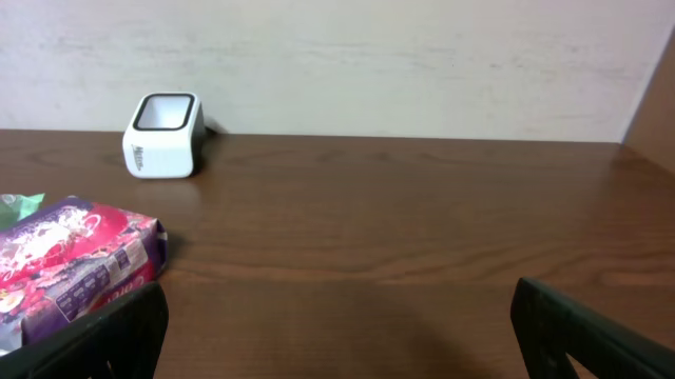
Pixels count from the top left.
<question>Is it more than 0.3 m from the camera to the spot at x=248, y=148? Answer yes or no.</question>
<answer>Yes.</answer>
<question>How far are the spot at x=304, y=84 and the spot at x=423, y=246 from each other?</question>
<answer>34.9 cm.</answer>
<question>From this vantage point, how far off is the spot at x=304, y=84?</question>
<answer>57.7 cm.</answer>
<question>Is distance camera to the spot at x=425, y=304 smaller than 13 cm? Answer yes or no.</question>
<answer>No.</answer>
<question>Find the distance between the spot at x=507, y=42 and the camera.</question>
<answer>55.4 cm.</answer>
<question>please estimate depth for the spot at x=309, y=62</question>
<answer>55.9 cm.</answer>
